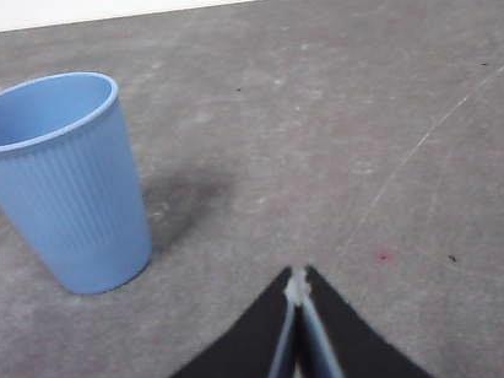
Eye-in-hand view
Should the TCP slide left or right to align with the cup? Answer: Left
How far in front of the end effector tip, along its axis, is the cup? Answer: 12.4 centimetres
